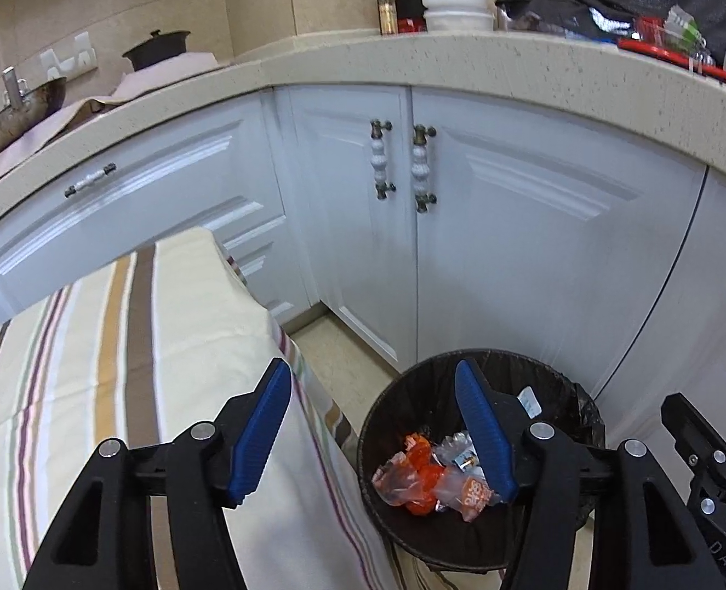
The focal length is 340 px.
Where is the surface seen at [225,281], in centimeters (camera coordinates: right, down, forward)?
(-12.2, -1.1, 28.2)

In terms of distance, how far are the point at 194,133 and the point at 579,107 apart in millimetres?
645

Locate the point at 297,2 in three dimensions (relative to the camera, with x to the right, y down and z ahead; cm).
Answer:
(-16.3, -68.4, 56.2)

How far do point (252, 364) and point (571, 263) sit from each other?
318mm

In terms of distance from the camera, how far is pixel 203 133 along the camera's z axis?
0.57 m

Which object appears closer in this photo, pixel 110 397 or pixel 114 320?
pixel 110 397

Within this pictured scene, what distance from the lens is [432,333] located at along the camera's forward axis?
1.986 feet

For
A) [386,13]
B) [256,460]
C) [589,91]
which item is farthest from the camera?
[386,13]

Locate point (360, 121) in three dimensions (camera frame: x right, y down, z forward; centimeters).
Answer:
(-0.5, -25.6, 45.5)

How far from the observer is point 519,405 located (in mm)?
85

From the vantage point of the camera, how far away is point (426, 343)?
2.091ft

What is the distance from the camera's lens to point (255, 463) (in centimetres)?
7.8

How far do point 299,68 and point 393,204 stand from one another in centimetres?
28.7

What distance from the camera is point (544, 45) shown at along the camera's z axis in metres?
0.18

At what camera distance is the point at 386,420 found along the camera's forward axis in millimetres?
388

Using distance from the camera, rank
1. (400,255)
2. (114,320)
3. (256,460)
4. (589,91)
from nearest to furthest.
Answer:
(256,460) → (589,91) → (114,320) → (400,255)

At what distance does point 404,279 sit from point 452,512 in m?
0.39

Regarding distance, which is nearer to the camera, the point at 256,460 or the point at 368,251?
the point at 256,460

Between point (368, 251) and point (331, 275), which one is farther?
point (331, 275)

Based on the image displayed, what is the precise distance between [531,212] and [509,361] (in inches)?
7.29

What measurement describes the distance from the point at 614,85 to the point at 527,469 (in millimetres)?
259

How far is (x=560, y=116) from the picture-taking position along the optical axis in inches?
9.17

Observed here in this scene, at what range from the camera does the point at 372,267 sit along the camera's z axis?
2.153 feet
